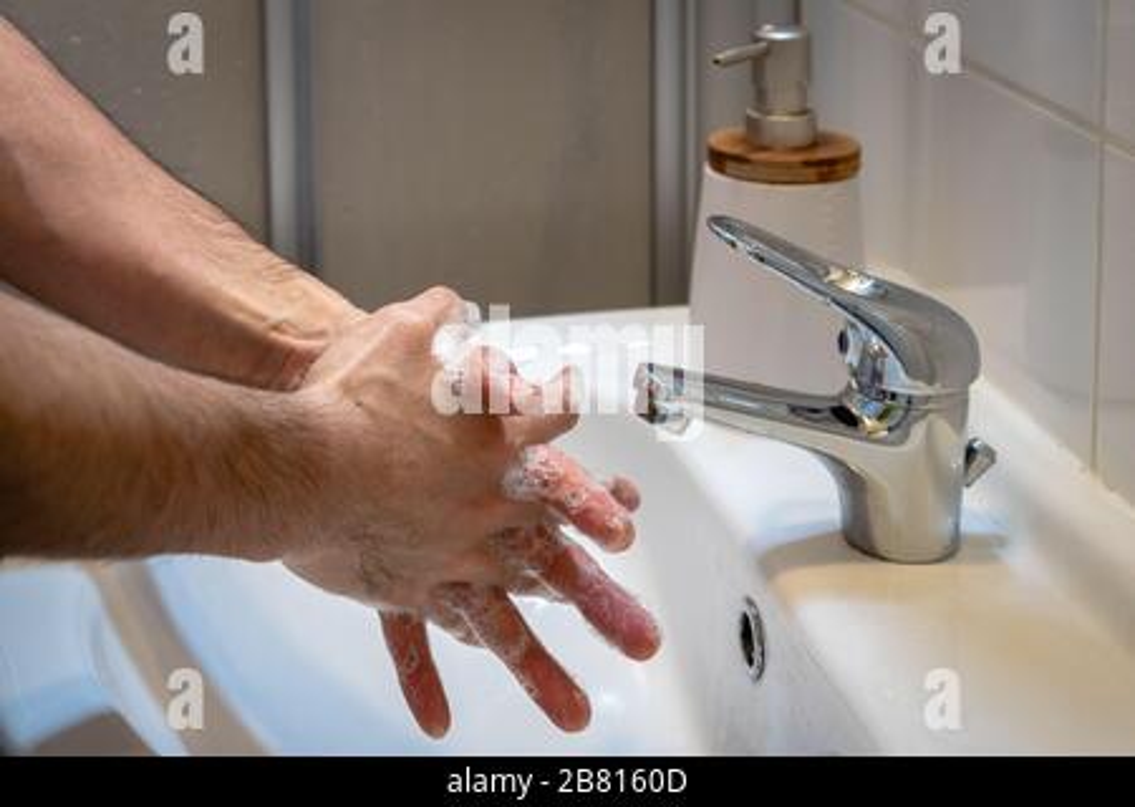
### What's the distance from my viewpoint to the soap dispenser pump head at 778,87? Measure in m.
1.305

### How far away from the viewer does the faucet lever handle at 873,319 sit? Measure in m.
1.160

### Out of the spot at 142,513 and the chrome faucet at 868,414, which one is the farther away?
chrome faucet at 868,414

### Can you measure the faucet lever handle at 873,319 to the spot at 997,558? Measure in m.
0.122

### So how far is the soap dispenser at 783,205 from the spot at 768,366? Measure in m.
0.074

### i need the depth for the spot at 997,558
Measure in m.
1.204

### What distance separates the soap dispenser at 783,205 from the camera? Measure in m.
1.312

